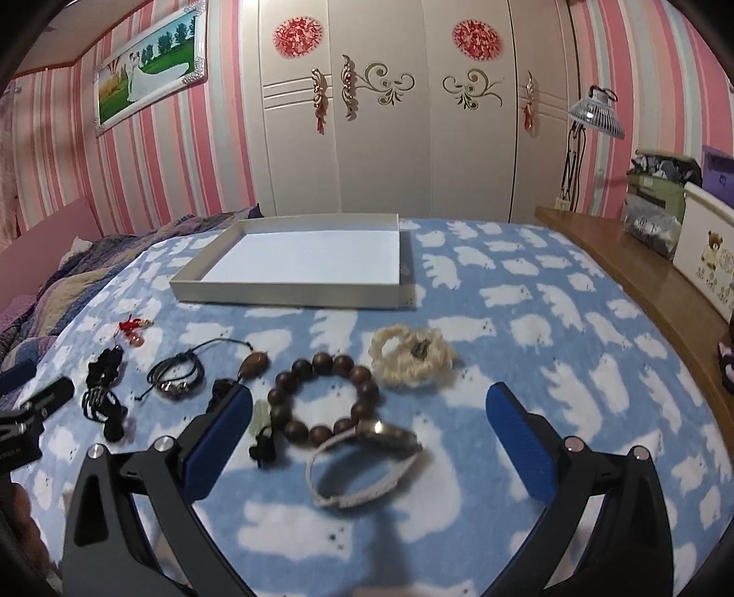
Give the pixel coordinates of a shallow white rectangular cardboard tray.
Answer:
(294,287)

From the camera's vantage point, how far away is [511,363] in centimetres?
24.7

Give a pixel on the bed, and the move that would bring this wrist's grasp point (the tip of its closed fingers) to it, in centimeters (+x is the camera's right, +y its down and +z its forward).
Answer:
[574, 331], offset (24.7, -0.1, 14.3)

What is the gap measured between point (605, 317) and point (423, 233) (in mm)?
348

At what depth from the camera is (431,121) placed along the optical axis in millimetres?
1000

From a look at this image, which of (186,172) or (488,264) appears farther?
(186,172)

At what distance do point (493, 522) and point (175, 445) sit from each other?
0.621ft

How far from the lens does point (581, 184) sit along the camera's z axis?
1042 mm

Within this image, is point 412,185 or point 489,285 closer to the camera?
point 489,285

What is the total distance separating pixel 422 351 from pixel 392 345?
36 millimetres

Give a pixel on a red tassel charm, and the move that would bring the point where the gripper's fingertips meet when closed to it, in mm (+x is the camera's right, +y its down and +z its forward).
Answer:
(131, 329), offset (-339, 3, 168)

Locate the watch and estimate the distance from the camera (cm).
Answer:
[367, 459], 18.2 cm

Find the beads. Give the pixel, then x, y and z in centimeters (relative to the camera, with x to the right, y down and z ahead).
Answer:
(321, 395), at (-3.9, 8.1, 23.1)

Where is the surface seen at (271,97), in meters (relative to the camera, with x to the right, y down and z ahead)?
(-0.413, -0.879, 0.933)

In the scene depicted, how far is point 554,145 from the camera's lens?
0.98 meters

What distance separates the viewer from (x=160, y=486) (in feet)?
0.14

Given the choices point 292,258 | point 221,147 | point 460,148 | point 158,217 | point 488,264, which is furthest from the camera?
point 158,217

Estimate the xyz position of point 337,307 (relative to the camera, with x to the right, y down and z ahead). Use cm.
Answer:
(-3.6, 0.7, 33.4)

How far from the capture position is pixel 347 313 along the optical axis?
324mm

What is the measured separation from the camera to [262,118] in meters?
0.99

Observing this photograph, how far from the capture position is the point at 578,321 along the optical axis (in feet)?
0.93

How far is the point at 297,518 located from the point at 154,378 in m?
0.21
